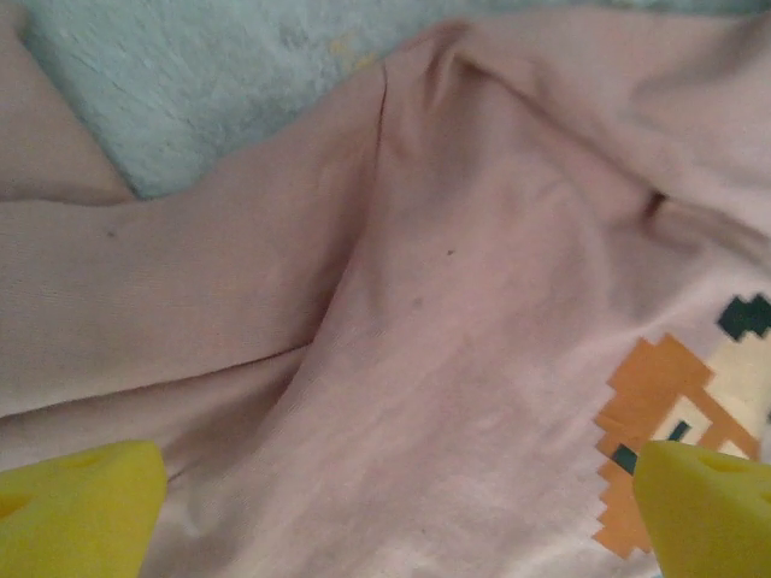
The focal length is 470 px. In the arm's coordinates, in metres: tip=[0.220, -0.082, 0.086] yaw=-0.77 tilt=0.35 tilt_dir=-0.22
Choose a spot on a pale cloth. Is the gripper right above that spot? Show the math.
Pale cloth: pixel (365, 336)
Where the gripper would land: (342, 358)
Error right in the image ≈ 0.008 m
Error up in the image ≈ 0.006 m
Image right, in the arm's axes = (cos(yaw), sin(yaw)) = (cos(-0.77), sin(-0.77)) = (0.718, -0.696)
Image up, in the arm's axes = (-sin(yaw), cos(yaw)) = (0.696, 0.718)
Move = error right × image right + error up × image up = 0.008 × (0.718, -0.696) + 0.006 × (0.696, 0.718) = (0.010, -0.001) m
Goal = tip + move = (0.220, -0.082) + (0.010, -0.001) = (0.230, -0.083) m
Distance to move = √(0.010² + (-0.001)²) = 0.010 m
Lined up (within 0.02 m)? 0.010 < 0.02, so yes
